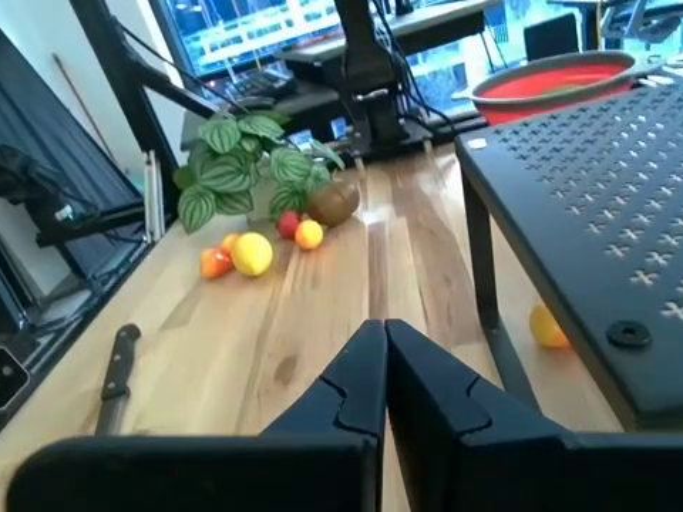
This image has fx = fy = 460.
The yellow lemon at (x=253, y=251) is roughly 0.044m across.
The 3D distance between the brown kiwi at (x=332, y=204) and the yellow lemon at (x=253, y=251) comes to 0.116m.
